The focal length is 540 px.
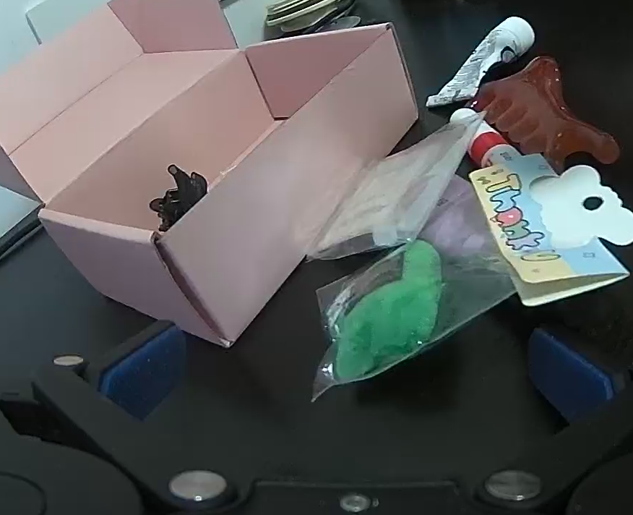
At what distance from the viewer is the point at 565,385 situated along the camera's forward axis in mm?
113

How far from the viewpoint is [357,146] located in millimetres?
257

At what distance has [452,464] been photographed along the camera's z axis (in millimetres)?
141

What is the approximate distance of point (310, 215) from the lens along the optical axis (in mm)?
237

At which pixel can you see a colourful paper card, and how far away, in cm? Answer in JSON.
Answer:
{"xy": [554, 235], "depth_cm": 15.4}

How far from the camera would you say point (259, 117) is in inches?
13.97

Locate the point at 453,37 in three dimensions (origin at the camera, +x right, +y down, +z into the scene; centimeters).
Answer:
(10.4, -16.7, 37.9)

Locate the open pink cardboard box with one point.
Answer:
(211, 177)

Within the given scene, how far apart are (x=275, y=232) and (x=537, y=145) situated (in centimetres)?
11.9

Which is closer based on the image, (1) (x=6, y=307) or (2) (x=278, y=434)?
(2) (x=278, y=434)

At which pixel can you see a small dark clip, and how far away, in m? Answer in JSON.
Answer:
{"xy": [176, 195], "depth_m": 0.280}

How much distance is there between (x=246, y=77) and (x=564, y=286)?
273mm

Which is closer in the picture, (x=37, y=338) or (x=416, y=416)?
(x=416, y=416)

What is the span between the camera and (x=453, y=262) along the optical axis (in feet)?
0.570

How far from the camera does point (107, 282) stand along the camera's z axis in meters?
0.250

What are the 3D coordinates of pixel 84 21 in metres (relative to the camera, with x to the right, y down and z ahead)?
(-0.188, -0.181, 0.370)

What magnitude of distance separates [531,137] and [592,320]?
98 millimetres

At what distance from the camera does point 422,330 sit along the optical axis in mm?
159

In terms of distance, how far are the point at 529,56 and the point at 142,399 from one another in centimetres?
30.7

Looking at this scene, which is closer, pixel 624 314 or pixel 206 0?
pixel 624 314
